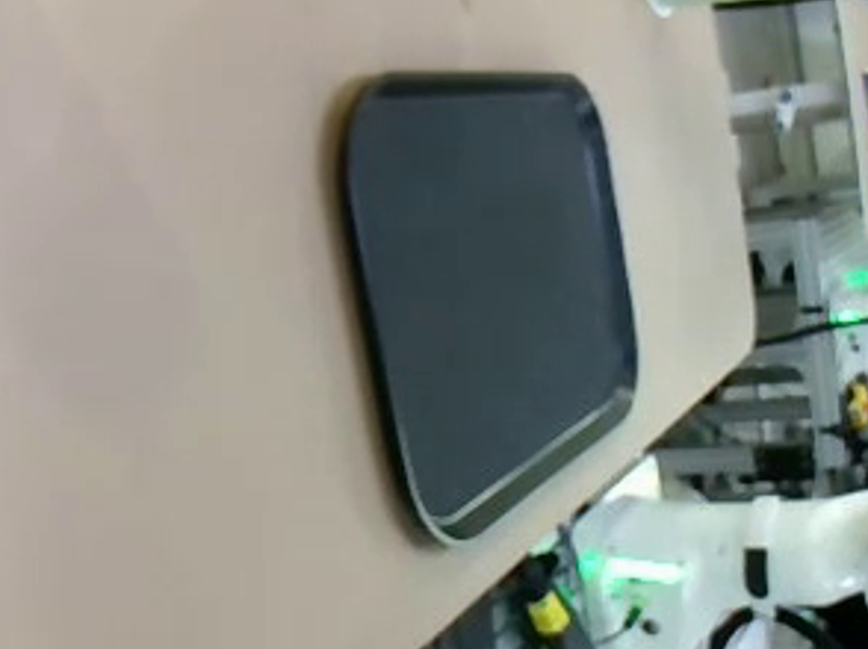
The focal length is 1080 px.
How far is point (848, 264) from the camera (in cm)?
273.8
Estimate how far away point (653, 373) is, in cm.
91.4
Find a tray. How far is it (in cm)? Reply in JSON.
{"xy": [488, 290], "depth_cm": 65.9}
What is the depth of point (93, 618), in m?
0.376
